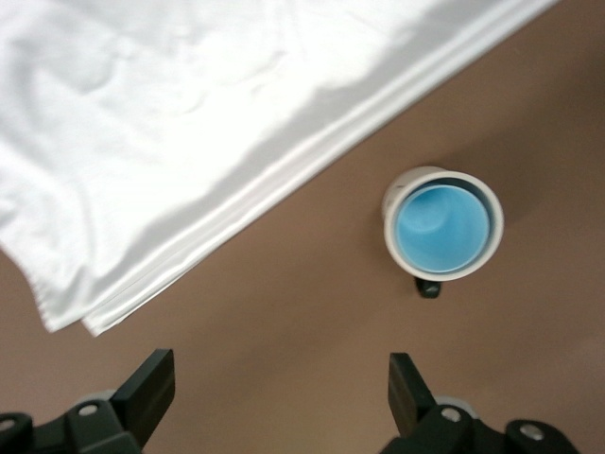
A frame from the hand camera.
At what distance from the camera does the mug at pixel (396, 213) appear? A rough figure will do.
Approximately 12 in
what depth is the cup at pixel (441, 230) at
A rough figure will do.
Approximately 14 in
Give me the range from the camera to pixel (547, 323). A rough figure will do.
Approximately 16 in
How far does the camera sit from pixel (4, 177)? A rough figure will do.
Approximately 17 in
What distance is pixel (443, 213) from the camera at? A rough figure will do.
Approximately 15 in
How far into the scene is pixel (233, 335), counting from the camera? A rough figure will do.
Approximately 18 in
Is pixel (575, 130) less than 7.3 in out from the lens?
No
